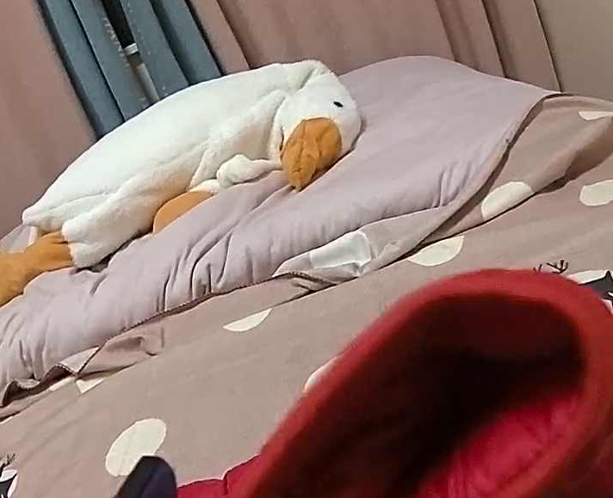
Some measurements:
Input: Which one's nearer, the surface at (335, 329) or the surface at (283, 474)?
Output: surface at (283, 474)
Input: Estimate the camera's range to the surface at (289, 351). Give it in inches.
Output: 18.2
Input: As seen in the photo, which lies farther from the camera: the surface at (179, 435) or the surface at (274, 171)?
Output: surface at (274, 171)
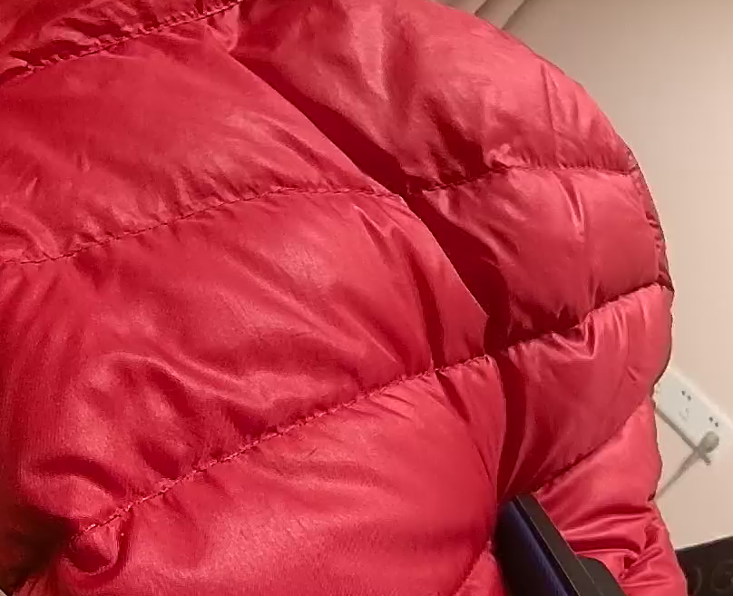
Input: Which one's nearer, the surface at (636, 461) or the surface at (436, 161)?
Output: surface at (436, 161)
Input: Estimate the camera's range to the surface at (209, 170). Give it in inches.
Output: 3.0
Input: As seen in the photo, which lies farther from the camera: the surface at (412, 429) or the surface at (644, 344)?
Output: surface at (644, 344)
